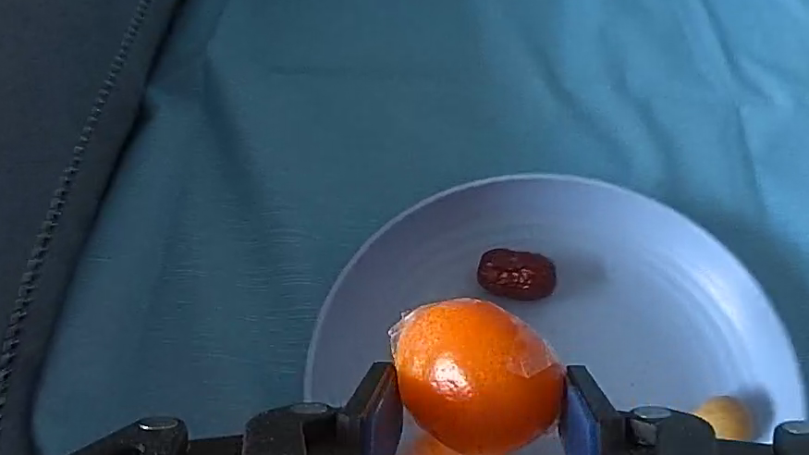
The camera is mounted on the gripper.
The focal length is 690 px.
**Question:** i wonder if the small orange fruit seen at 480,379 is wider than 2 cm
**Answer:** Yes.

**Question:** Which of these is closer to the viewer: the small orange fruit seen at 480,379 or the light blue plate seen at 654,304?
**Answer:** The small orange fruit.

